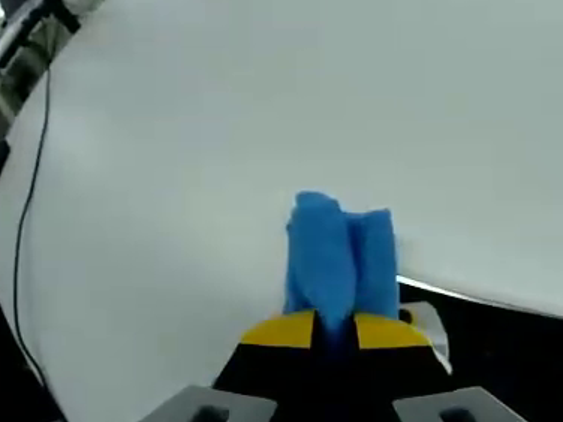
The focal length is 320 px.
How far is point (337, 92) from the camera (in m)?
0.194
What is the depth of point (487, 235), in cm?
13.3
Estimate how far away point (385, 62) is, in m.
0.197
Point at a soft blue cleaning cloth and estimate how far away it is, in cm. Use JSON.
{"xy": [342, 262], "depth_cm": 10.9}
